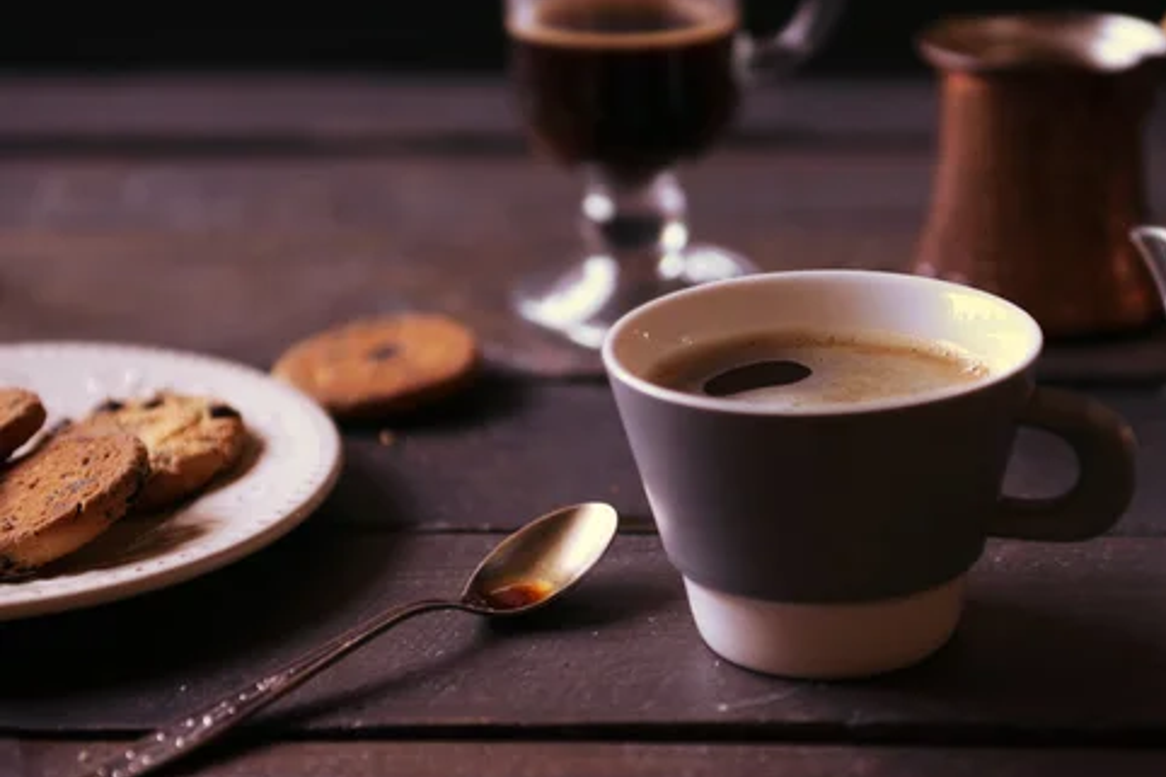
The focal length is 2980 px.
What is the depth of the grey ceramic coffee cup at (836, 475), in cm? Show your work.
Opposite edges: (631, 455), (1137, 455)
Real span ≈ 10.6 cm
Span in the image = 1137 − 631 = 506 px
Distance = focal length × real span ÷ span in the image = 2980 × 10.6 ÷ 506 = 62.4 cm
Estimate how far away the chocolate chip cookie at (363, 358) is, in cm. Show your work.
Opposite edges: (274, 377), (473, 331)
Real span ≈ 5.5 cm
Span in the image = √((473 − 274)² + (377 − 331)²) = 204 px
Distance = focal length × real span ÷ span in the image = 2980 × 5.5 ÷ 204 = 80.3 cm
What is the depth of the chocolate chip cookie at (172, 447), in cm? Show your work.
Opposite edges: (134, 505), (243, 419)
Real span ≈ 3.3 cm
Span in the image = √((243 − 134)² + (505 − 419)²) = 139 px
Distance = focal length × real span ÷ span in the image = 2980 × 3.3 ÷ 139 = 70.7 cm
